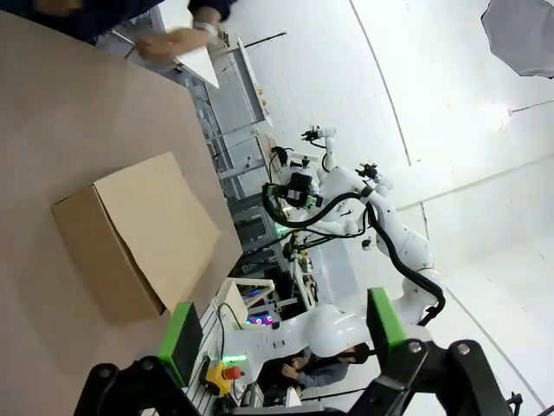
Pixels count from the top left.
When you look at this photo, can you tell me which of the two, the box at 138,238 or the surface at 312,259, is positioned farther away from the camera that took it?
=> The surface at 312,259
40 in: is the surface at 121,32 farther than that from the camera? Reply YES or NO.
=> YES
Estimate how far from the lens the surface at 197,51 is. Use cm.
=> 124.1 cm
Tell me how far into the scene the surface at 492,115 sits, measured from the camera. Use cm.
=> 346.5 cm
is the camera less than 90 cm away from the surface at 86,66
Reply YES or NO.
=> YES
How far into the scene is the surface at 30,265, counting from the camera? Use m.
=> 0.266 m
